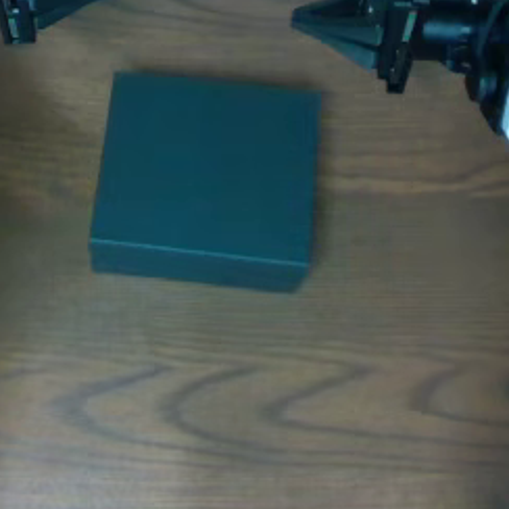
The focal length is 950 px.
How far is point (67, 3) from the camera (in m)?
0.790
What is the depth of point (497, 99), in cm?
72.7
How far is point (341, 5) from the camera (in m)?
0.803
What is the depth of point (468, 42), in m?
0.772
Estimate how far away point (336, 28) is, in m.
0.785
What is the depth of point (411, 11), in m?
0.748
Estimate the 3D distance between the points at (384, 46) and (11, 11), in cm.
30.8
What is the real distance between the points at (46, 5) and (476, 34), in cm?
34.8
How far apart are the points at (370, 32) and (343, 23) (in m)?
0.023
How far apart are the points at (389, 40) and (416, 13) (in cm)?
3.2
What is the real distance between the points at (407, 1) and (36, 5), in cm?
29.4
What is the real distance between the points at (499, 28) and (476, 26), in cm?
1.8
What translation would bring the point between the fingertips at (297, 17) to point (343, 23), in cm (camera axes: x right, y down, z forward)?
3.4, 1.1, -2.6
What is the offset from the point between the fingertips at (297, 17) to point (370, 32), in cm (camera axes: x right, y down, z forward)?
5.4, 2.0, -3.3
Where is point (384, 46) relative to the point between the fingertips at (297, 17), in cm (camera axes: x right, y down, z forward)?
6.9, 2.9, -1.9
